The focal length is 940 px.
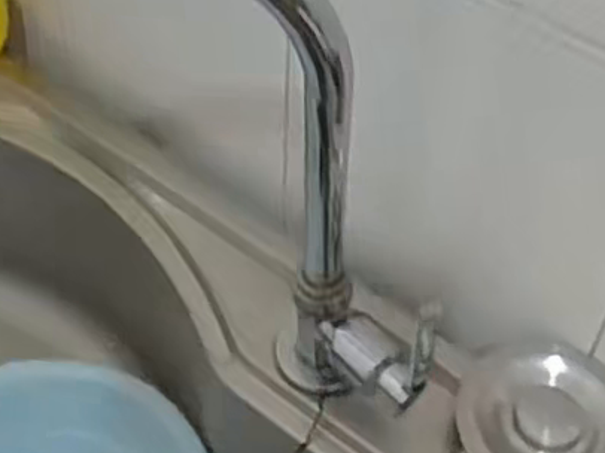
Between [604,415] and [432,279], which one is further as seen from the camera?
[432,279]

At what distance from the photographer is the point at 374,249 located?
516 millimetres

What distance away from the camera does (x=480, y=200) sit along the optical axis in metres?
0.481

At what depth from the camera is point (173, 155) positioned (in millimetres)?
628

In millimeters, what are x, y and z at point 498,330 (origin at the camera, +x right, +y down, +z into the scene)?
(102, 54, 495)

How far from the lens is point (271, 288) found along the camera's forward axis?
20.18 inches

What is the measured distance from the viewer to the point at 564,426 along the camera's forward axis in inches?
17.51

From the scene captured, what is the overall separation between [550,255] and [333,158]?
0.155 meters

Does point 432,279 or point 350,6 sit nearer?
point 350,6

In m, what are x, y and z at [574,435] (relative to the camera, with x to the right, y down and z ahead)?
(0.127, 0.098, 0.446)

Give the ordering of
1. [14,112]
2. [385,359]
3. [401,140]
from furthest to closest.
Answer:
[14,112] > [401,140] > [385,359]

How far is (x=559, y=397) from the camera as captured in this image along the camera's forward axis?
449 mm

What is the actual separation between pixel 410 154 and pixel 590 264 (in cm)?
10.4

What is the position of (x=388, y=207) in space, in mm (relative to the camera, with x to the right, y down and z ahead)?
(46, -10, 504)

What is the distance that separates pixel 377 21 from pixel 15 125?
0.294m

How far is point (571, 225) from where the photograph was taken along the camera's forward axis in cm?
46.1

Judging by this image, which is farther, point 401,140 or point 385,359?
point 401,140

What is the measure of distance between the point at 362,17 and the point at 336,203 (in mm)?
116

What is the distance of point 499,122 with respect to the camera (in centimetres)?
46.0

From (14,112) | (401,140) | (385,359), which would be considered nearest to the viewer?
(385,359)

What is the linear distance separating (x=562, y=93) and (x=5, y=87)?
37.9 cm

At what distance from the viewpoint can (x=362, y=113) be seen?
1.588 ft

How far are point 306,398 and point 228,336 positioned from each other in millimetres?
53
